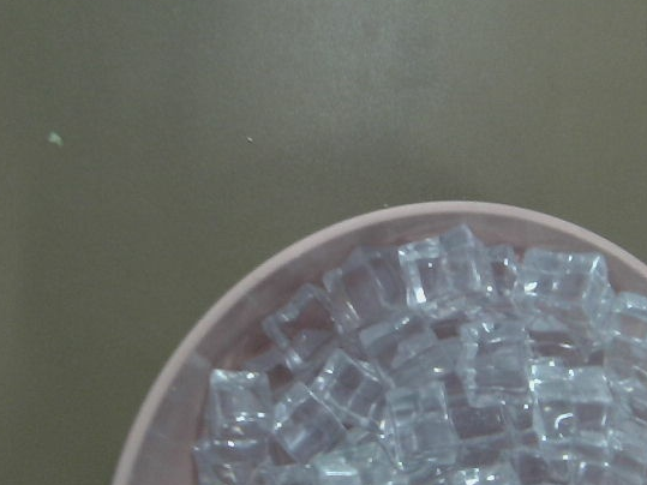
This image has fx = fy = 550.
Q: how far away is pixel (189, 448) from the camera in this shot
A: ~19.0 centimeters.
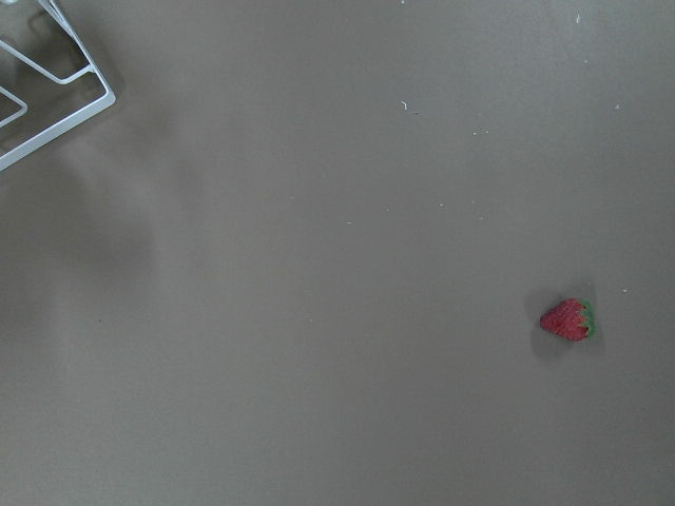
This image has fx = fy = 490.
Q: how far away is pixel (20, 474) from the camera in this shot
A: ~35.5 centimeters.
